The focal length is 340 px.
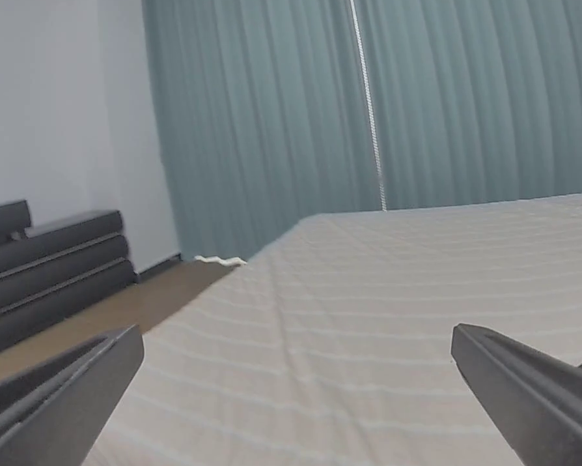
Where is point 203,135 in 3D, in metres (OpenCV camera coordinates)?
(-0.627, -0.674, 2.283)

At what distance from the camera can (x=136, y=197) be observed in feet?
7.524

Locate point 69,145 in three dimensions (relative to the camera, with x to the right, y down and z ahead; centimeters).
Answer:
(-162.9, -58.4, 214.3)

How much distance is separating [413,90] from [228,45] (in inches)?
49.06

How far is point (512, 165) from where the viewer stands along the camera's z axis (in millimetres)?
1610

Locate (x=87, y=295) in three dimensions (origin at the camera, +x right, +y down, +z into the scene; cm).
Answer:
(-128.8, 43.7, 199.0)

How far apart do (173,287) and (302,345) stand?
5.724 ft

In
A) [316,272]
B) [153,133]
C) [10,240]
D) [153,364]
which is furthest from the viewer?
[153,133]

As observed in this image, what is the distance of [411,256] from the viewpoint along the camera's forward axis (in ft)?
3.428

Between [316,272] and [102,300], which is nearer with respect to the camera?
[316,272]

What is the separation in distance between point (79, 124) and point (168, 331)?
2.065 meters

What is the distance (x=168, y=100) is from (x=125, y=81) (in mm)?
346

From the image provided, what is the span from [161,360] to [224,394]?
19.7 centimetres

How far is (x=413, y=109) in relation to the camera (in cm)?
172.1

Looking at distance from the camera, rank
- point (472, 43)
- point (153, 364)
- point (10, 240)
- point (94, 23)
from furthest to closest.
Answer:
1. point (94, 23)
2. point (10, 240)
3. point (472, 43)
4. point (153, 364)

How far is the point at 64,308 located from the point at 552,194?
9.482 feet

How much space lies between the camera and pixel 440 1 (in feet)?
4.758

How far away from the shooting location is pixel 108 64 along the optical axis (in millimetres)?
1976

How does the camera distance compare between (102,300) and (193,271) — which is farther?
(193,271)

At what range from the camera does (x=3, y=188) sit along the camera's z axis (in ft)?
5.735

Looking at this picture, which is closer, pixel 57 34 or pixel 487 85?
pixel 487 85

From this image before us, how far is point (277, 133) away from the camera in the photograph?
6.792 feet

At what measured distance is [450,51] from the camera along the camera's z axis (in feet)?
5.020
